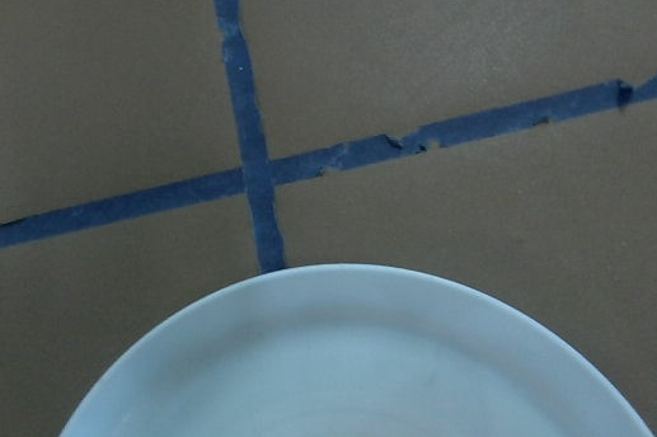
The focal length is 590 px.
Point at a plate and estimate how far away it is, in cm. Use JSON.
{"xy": [345, 358], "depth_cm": 18.5}
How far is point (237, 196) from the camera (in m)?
0.209
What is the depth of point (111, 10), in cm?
23.6
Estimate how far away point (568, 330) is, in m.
0.180
